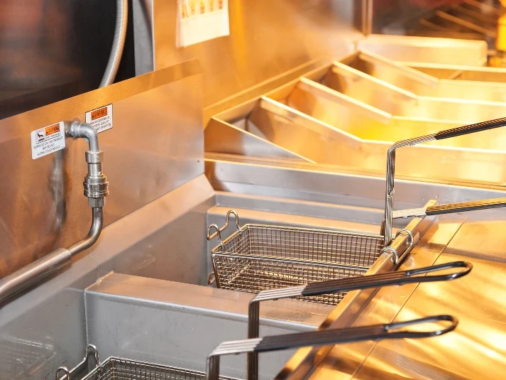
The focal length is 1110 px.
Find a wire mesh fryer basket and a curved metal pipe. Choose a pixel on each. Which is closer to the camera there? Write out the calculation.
Wire mesh fryer basket: at (289, 257), depth ≈ 194.9 cm
Curved metal pipe: at (91, 234), depth ≈ 171.4 cm
Depths: 171.4 < 194.9
Answer: curved metal pipe
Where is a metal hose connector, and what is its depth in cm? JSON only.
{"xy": [93, 164], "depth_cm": 166.6}
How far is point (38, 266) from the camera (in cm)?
159.5
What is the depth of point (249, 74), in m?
2.52
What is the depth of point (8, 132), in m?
1.55
